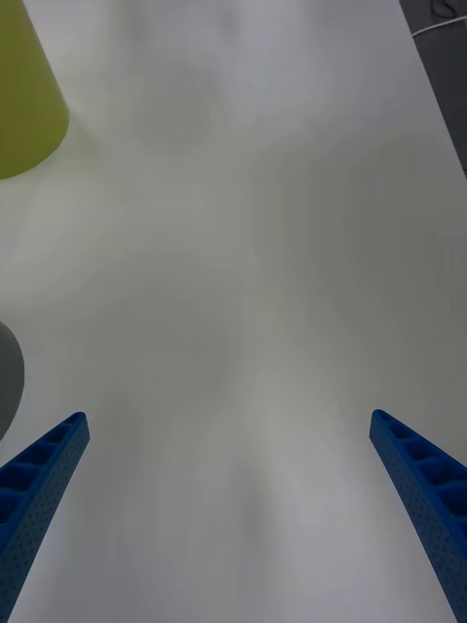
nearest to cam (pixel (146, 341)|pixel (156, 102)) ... Pixel (146, 341).
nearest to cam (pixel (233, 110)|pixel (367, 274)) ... Pixel (367, 274).
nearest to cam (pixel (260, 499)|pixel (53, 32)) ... Pixel (260, 499).
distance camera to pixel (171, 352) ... 33 centimetres.
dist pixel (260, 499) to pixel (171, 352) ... 14 centimetres.
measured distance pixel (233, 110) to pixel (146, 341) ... 30 centimetres.
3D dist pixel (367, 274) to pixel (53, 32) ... 55 centimetres.
